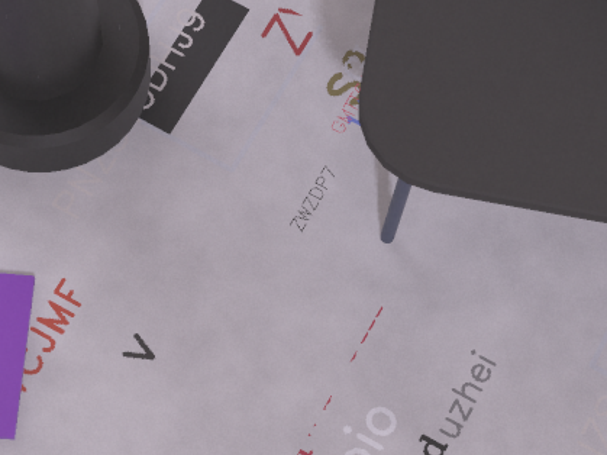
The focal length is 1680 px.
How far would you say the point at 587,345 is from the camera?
2.349ft

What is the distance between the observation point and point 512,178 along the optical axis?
610 mm

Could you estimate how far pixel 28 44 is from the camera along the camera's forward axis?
0.651 m

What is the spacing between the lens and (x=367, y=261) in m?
0.723

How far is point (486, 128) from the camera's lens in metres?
0.616

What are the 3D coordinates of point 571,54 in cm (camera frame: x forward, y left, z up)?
(62.8, -10.0, 6.5)

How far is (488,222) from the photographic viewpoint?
28.83 inches

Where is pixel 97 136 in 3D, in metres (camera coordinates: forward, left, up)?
(0.707, 0.086, 0.038)

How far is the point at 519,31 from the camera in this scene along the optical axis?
0.630 metres

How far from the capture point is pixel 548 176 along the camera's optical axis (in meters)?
0.611

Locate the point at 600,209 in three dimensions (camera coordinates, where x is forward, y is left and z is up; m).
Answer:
(0.608, -0.107, 0.007)

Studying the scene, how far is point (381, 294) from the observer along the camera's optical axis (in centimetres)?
71.8
